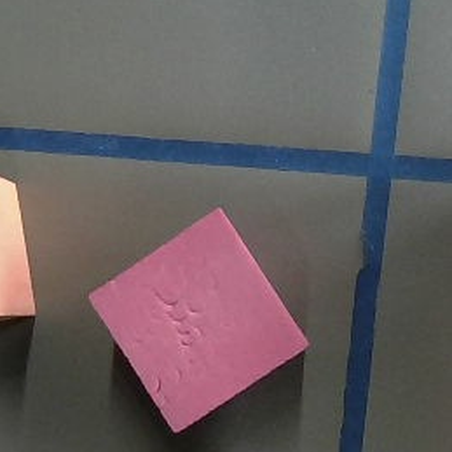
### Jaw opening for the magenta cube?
5.9 centimetres

